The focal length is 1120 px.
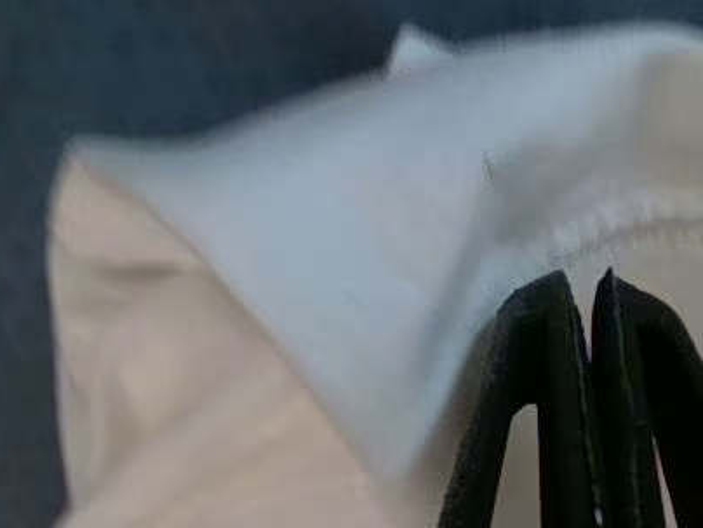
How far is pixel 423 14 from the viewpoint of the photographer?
185mm

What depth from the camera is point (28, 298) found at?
0.703ft

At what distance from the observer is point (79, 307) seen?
0.189m

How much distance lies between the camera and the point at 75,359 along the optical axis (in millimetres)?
190

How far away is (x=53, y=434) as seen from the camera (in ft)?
0.712
